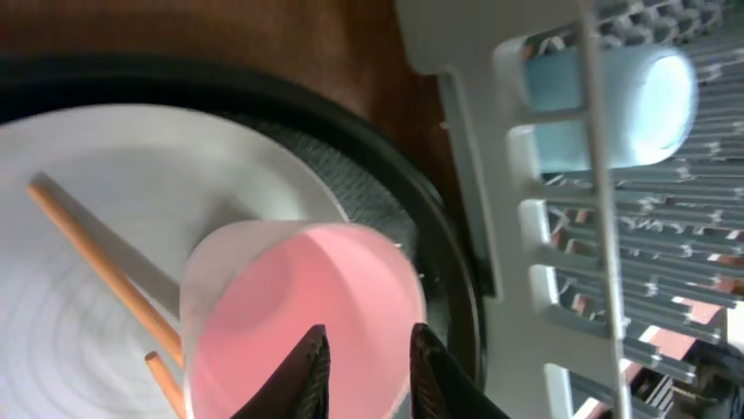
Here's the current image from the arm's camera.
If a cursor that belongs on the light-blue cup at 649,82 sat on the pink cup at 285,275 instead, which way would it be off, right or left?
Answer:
Left
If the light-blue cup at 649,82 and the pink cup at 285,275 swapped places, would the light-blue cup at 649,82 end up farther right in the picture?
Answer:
No
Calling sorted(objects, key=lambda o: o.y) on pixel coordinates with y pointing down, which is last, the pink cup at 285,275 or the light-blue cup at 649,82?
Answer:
The pink cup
